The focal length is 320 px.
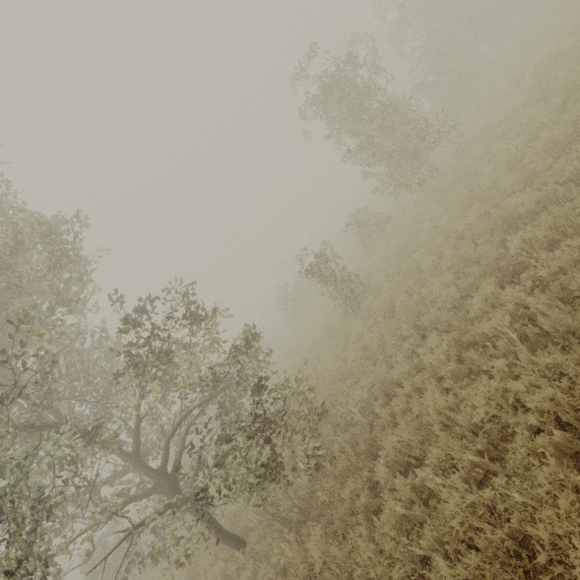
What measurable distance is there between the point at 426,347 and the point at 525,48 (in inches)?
639

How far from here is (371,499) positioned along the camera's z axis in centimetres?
543

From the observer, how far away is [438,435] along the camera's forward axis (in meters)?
4.89

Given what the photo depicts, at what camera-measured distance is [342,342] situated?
11.3m

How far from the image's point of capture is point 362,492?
5564mm

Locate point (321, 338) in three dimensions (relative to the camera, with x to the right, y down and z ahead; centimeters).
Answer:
(139, 214, 1394)

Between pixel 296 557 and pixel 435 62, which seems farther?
pixel 435 62

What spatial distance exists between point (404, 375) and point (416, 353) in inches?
36.8

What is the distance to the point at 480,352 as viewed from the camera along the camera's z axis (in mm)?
5222

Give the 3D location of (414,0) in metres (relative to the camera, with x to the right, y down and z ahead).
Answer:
(6.65, -15.53, 17.41)

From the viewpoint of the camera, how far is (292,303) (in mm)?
22486

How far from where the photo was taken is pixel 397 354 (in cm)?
767

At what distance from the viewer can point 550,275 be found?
513cm

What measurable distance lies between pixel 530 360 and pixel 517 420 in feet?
2.72

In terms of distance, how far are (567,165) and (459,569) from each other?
690 cm

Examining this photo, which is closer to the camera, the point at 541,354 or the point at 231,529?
the point at 541,354

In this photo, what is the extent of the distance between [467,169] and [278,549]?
11.7 metres

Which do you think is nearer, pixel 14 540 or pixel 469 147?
pixel 14 540

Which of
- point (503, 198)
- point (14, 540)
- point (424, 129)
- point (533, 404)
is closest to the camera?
point (533, 404)

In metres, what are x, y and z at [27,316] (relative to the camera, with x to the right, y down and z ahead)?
(-3.66, 0.37, 4.28)

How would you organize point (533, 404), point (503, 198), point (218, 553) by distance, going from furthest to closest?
point (218, 553) → point (503, 198) → point (533, 404)

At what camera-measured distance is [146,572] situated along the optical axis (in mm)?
14111

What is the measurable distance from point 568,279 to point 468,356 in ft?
5.75
